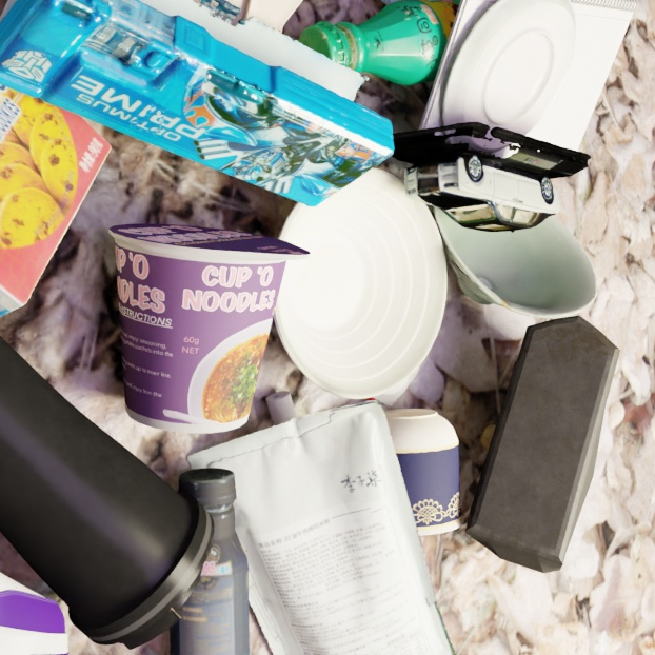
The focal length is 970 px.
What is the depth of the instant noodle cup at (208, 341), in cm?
64.1
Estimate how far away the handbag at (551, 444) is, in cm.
86.6
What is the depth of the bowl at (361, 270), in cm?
75.4
